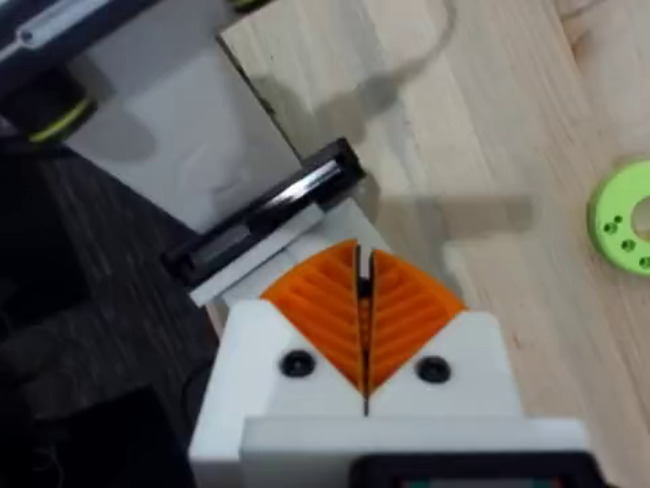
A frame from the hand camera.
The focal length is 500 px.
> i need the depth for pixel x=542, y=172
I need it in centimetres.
38.8 centimetres.
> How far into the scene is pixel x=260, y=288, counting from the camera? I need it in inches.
9.3 inches.
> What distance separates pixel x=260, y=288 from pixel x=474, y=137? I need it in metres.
0.243 metres.
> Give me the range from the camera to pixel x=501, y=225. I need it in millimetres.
397 millimetres.
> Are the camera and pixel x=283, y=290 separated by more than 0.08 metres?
Yes.
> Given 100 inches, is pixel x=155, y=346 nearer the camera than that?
Yes.
